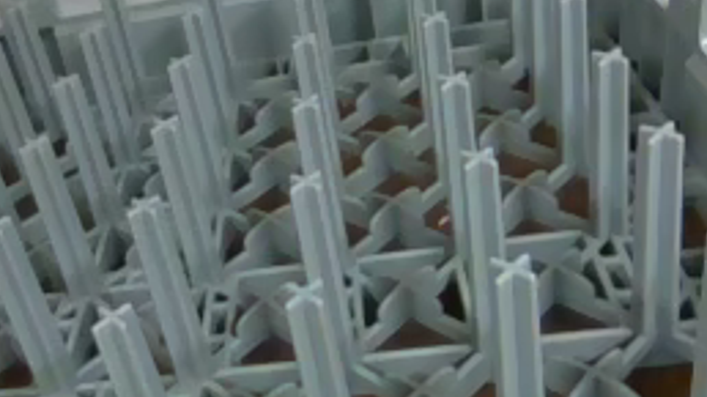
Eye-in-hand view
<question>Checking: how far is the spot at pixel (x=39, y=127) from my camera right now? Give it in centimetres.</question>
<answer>That's 50.3 cm.</answer>
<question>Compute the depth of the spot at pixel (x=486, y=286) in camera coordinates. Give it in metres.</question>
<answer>0.313 m from the camera.</answer>
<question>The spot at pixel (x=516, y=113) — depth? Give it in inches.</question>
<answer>That's 17.2 in.</answer>
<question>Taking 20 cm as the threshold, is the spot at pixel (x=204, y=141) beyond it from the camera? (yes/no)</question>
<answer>Yes</answer>
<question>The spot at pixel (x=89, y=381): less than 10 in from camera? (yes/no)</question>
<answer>No</answer>
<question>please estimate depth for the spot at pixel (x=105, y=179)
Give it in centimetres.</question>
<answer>The spot at pixel (x=105, y=179) sits about 41.5 cm away.</answer>
